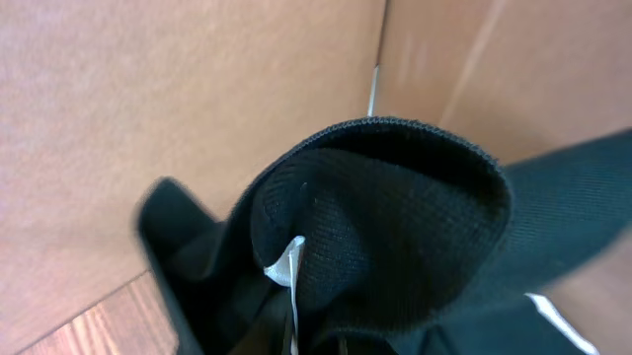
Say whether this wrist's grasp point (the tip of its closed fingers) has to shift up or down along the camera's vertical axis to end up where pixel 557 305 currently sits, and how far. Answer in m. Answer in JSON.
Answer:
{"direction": "down", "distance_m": 0.091}

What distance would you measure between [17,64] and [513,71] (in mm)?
296

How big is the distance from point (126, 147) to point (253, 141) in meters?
0.12

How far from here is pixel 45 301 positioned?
295 millimetres

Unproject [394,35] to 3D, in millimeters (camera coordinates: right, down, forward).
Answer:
(77, -140, 315)

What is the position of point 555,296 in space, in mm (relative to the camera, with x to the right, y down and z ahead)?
(232, 115, 309)

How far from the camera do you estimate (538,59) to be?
0.20m

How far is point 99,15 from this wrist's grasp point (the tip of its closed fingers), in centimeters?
18.3

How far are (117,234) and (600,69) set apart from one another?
38.2 centimetres

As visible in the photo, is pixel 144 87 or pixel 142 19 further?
pixel 144 87

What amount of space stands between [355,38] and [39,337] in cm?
43.9

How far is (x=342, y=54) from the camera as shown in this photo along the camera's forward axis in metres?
0.32

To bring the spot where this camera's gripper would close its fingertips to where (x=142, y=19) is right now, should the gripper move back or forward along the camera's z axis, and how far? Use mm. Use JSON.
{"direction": "forward", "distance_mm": 90}

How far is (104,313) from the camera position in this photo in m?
0.34

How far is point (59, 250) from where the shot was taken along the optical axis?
265 millimetres

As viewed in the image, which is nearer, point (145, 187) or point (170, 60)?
point (170, 60)

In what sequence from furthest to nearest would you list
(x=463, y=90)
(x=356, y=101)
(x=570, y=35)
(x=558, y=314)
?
(x=356, y=101)
(x=558, y=314)
(x=463, y=90)
(x=570, y=35)

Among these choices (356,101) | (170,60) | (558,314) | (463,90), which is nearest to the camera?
(170,60)

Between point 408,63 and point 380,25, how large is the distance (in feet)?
0.17

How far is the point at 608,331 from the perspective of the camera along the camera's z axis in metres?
0.28

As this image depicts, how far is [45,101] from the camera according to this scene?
7.16 inches

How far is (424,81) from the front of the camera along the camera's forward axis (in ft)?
1.00

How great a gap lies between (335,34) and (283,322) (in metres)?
0.28

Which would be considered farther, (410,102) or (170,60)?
(410,102)

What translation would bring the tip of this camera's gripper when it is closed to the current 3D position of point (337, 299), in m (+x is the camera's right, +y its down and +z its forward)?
(0.006, -0.003, -0.014)

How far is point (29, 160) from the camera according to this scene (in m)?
0.20

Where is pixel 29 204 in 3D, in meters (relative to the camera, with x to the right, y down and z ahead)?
(-0.199, 0.018, 0.220)
